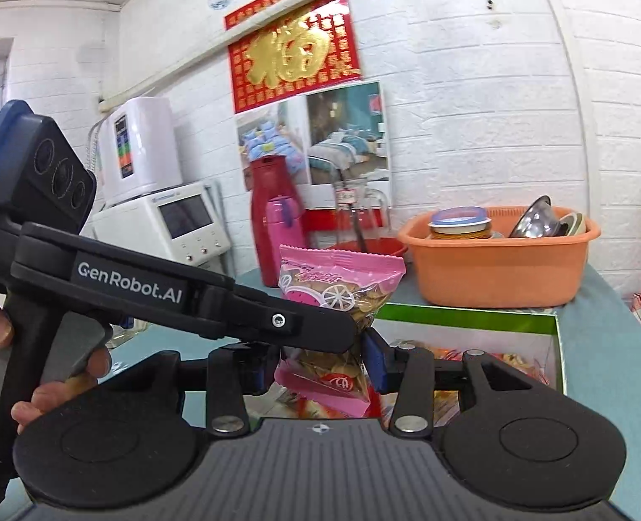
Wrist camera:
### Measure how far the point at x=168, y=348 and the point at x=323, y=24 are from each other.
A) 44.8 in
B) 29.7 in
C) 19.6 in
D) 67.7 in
B) 29.7 in

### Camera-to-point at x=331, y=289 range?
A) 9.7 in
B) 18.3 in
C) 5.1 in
C) 5.1 in

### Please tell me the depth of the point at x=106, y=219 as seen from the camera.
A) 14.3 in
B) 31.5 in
B) 31.5 in

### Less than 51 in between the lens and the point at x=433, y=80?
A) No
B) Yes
B) Yes

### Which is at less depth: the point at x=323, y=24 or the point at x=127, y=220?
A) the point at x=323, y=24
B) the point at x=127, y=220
A) the point at x=323, y=24

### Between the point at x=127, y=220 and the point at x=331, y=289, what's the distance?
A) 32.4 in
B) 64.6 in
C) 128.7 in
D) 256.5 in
A) 32.4 in

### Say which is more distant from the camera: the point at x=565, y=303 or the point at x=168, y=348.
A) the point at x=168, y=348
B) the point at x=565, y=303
A) the point at x=168, y=348

